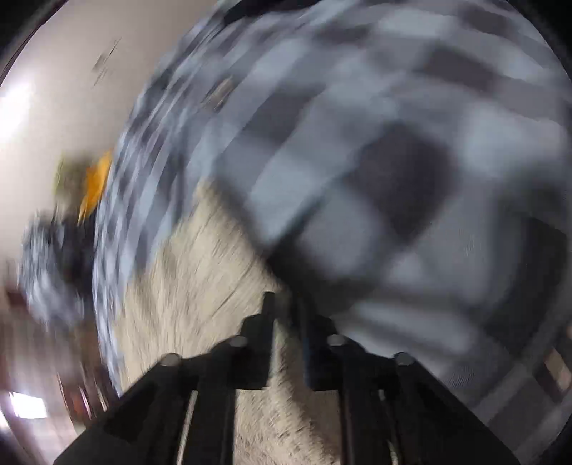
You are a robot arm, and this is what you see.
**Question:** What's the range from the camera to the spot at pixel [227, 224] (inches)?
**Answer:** I'd estimate 7.5in.

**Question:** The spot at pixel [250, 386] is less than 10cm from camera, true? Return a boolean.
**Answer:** true

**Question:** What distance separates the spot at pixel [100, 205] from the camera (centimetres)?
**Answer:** About 58.3cm.

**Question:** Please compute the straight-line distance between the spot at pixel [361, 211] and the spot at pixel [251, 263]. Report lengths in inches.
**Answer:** I get 3.5in.

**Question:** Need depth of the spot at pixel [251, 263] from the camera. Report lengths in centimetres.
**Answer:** 16.8cm from the camera.

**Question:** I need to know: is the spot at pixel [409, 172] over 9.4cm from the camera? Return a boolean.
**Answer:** true

